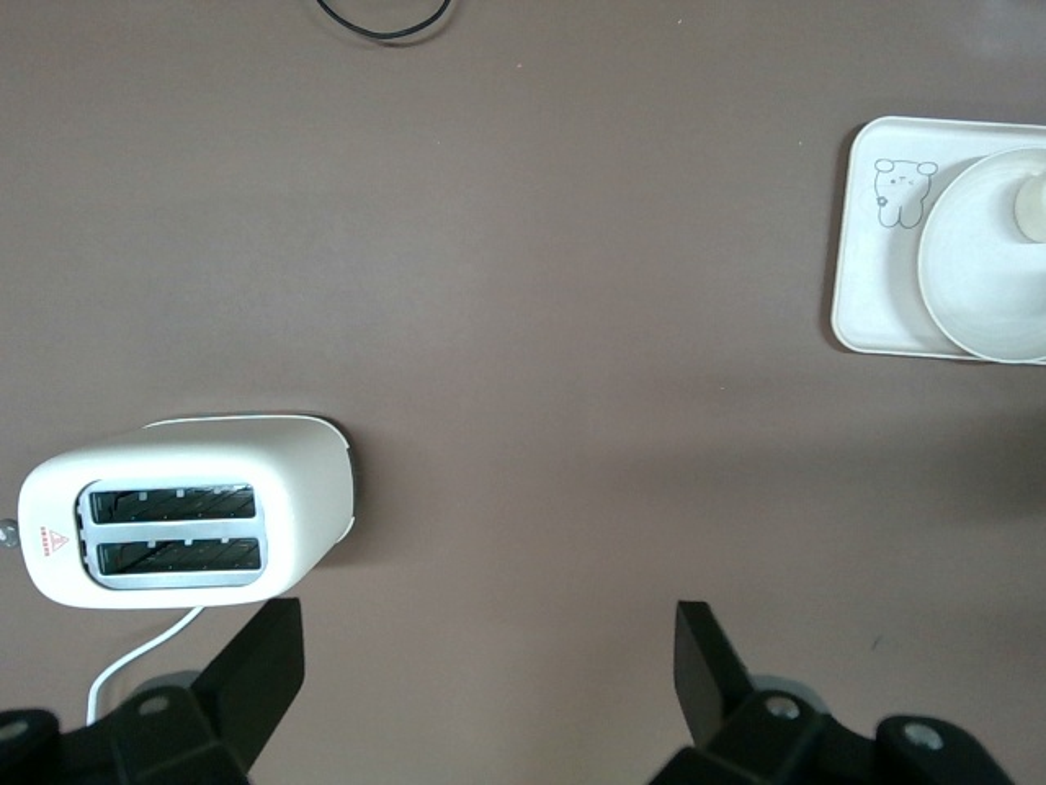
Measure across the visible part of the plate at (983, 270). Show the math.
Actual span ≈ 18.7 cm
Edges: (982, 159), (982, 357)
Span in the image = 357 - 159 = 198 px
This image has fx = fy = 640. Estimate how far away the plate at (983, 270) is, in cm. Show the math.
Distance = focal length · actual span / span in the image = 640 · 18.7 / 198 = 60.4 cm
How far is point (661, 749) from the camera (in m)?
0.672
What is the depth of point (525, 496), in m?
0.640
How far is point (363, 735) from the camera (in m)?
0.672
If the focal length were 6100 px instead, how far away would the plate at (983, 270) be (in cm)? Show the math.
Distance = focal length · actual span / span in the image = 6100 · 18.7 / 198 = 576.1 cm
